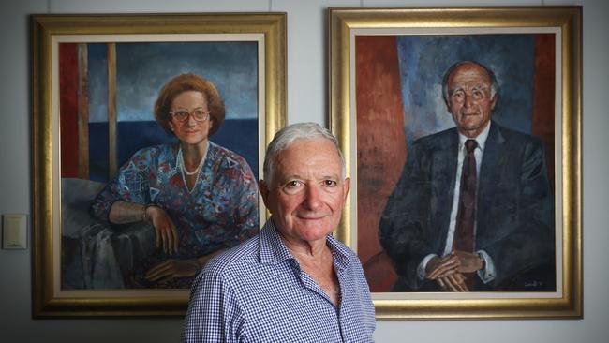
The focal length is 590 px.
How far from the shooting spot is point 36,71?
2.12m

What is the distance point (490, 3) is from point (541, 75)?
32 cm

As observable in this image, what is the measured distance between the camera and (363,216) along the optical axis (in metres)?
2.14

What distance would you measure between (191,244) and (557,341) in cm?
137

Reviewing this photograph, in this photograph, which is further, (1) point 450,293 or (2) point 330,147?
(1) point 450,293

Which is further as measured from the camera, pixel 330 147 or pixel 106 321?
pixel 106 321

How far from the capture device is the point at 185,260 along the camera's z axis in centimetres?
211

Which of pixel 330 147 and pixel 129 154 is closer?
pixel 330 147

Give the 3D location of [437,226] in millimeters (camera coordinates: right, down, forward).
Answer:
(475, 197, 2125)

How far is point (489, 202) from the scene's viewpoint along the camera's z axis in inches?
83.7

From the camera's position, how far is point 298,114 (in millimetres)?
2146

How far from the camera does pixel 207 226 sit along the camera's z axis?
2.12 m

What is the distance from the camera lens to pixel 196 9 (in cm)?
216

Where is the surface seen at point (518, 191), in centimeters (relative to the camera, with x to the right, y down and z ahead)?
(77, 7, 213)

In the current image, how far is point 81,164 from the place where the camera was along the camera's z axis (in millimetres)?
2133

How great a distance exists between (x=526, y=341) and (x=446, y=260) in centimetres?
42

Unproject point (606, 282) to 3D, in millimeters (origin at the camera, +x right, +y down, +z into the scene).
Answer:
(1101, 404, 2158)

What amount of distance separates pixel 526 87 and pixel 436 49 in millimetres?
354

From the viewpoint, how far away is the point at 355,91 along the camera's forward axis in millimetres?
2129

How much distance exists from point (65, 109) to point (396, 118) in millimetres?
1193

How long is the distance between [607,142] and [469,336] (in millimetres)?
866
